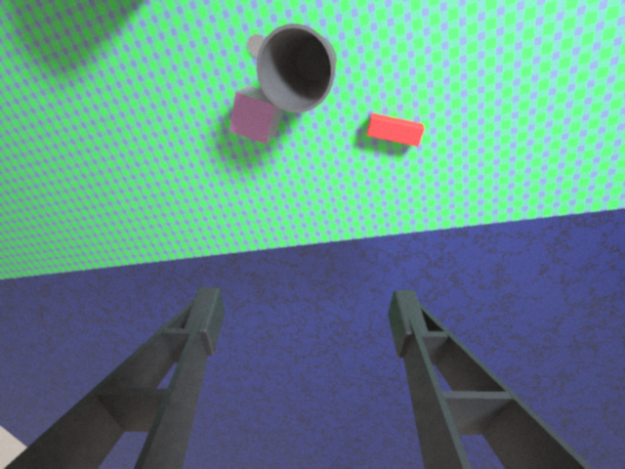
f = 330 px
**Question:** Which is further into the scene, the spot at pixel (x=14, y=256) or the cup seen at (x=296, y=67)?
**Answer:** the spot at pixel (x=14, y=256)

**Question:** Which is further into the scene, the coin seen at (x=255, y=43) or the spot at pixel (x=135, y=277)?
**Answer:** the spot at pixel (x=135, y=277)

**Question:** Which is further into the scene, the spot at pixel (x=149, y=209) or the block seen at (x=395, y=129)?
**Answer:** the spot at pixel (x=149, y=209)

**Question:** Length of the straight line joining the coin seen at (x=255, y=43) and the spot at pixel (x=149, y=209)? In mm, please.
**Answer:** 295 mm

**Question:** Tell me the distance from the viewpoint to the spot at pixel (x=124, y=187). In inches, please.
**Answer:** 19.5 in

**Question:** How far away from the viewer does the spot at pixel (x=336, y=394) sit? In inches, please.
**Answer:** 89.2 in

